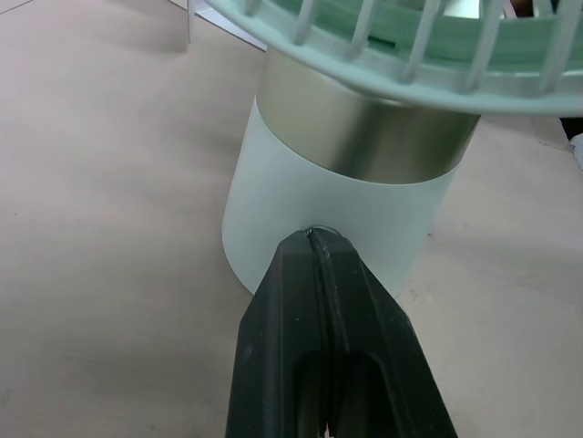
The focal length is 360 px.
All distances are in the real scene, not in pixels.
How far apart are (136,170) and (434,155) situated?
0.13 meters

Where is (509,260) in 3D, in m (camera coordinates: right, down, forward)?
(0.103, 0.020, 0.170)

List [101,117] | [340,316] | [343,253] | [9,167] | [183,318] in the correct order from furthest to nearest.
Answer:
[101,117], [9,167], [183,318], [343,253], [340,316]

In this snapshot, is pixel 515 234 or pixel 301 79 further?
pixel 515 234

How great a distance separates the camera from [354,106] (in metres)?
0.08

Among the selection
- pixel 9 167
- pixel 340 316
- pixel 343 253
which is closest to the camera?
pixel 340 316

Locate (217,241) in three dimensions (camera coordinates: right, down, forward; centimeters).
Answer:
(-3.0, 0.9, 14.3)

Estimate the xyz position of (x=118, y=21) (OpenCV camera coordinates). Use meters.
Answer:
(-0.122, -0.137, 0.248)

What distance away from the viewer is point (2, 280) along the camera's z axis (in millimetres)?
117

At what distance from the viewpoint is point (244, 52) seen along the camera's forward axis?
0.835 feet

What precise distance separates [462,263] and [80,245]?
0.16m

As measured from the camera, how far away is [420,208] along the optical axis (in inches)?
3.99

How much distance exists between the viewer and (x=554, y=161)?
9.49 inches

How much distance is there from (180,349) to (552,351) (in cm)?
14.1

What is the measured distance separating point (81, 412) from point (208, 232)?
7.2 cm

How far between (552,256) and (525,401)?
0.274 feet

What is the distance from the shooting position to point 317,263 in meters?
0.08

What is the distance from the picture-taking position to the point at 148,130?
179mm

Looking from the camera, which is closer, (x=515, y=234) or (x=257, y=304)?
(x=257, y=304)

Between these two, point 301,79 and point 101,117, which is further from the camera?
point 101,117

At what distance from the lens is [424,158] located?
0.09 m

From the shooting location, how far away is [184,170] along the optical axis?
0.542 ft
